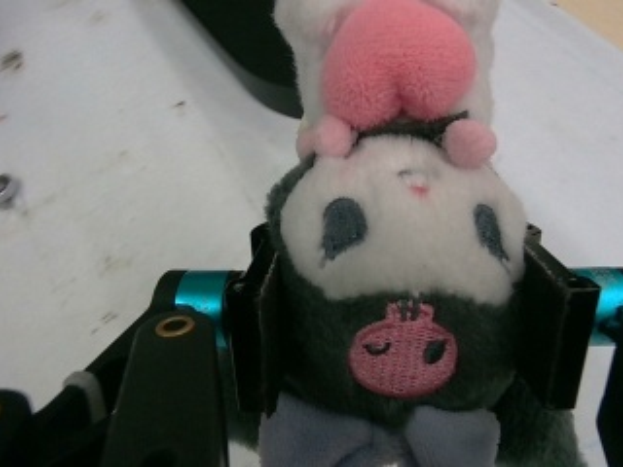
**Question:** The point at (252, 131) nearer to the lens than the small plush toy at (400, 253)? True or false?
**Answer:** false

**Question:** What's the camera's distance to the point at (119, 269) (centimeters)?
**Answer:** about 25.2 cm

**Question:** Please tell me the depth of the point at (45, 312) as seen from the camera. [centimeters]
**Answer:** about 25.1 cm

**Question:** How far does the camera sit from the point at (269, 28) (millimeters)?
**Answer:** about 307 mm

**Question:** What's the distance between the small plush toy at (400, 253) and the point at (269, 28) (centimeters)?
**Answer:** about 29.3 cm

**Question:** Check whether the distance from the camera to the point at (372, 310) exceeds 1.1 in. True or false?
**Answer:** true

